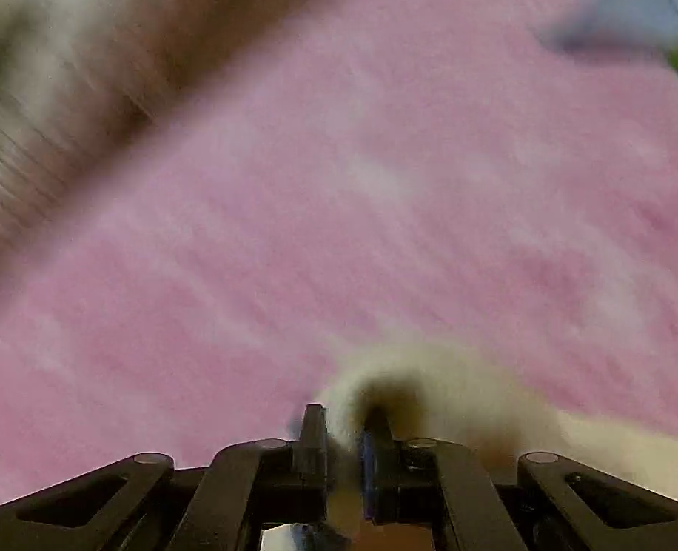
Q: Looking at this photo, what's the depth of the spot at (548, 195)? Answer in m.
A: 0.309 meters
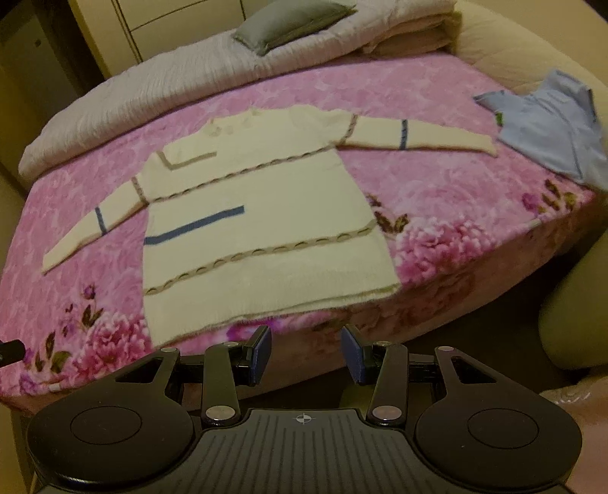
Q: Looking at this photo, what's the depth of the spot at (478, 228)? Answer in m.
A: 0.451 meters
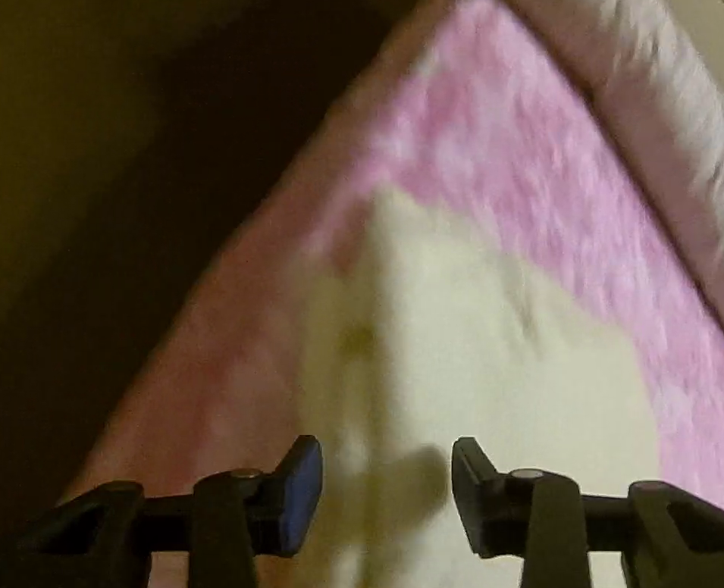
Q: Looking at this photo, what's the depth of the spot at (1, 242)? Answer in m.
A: 0.723 meters
